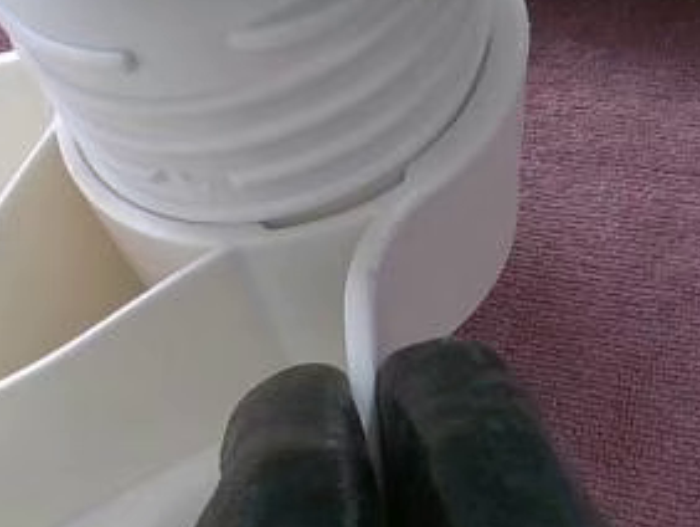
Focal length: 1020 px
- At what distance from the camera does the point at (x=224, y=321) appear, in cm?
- About 12.2 cm.
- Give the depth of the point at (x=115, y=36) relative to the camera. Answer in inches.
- About 3.4 in.
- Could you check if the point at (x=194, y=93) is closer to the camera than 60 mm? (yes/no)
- No.
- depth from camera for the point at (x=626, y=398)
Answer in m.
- About 0.160 m.
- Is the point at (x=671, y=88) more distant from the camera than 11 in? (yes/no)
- No.
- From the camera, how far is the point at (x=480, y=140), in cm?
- About 10.9 cm.
